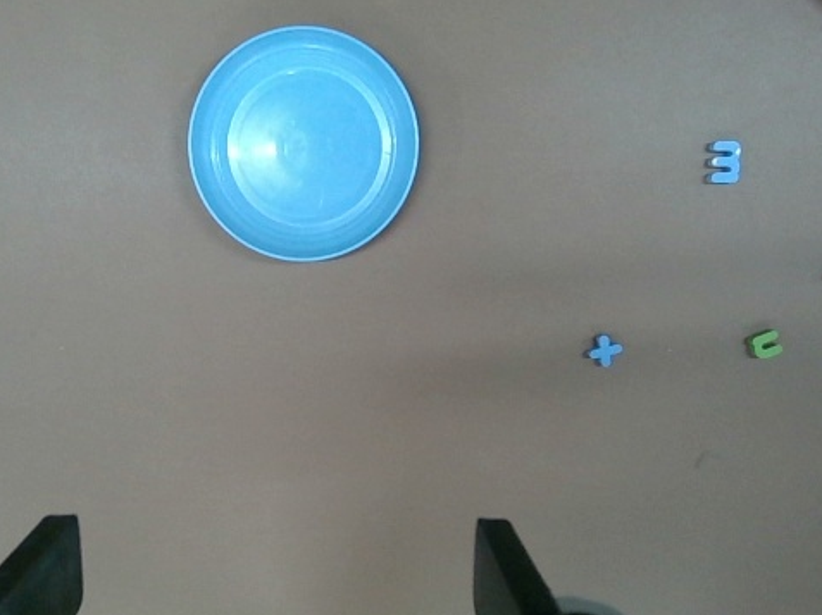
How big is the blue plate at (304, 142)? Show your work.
Actual size: about 19.9 cm
Opposite edges: (303, 26), (303, 260)
Size in the image = 260 - 26 = 234 px
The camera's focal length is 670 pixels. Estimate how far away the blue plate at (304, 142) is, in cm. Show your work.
Depth = focal length * actual size / size in the image = 670 * 19.9 / 234 = 57.0 cm
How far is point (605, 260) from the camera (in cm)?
61.0
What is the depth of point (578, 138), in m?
0.593
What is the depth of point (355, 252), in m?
0.613
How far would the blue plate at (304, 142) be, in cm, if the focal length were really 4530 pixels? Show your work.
Depth = focal length * actual size / size in the image = 4530 * 19.9 / 234 = 385.2 cm
